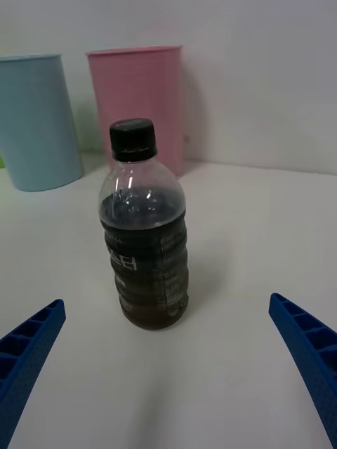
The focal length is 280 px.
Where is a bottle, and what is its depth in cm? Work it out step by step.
Position in the image: (142, 212)
Edge pixels: (103, 225), (184, 222)
Apparent span = sqrt((184 - 103)^2 + (225 - 222)^2) = 81 px
Physical span ≈ 6.1 cm
Distance from the camera = focal length * physical span / apparent span = 280 * 6.1 / 81 = 21.1 cm
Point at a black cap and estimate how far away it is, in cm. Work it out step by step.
Position in the image: (133, 139)
Edge pixels: (111, 143), (154, 137)
Apparent span = sqrt((154 - 111)^2 + (143 - 137)^2) = 43 px
Physical span ≈ 3.0 cm
Distance from the camera = focal length * physical span / apparent span = 280 * 3.0 / 43 = 19.5 cm
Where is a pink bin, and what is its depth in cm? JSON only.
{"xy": [152, 83], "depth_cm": 42.0}
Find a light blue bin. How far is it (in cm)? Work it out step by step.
Position in the image: (38, 139)
Edge pixels: (22, 56), (46, 189)
Apparent span = sqrt((46 - 22)^2 + (189 - 56)^2) = 135 px
Physical span ≈ 22.0 cm
Distance from the camera = focal length * physical span / apparent span = 280 * 22.0 / 135 = 45.6 cm
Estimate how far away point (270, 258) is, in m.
0.333
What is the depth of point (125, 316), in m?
0.273
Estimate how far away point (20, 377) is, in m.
0.092
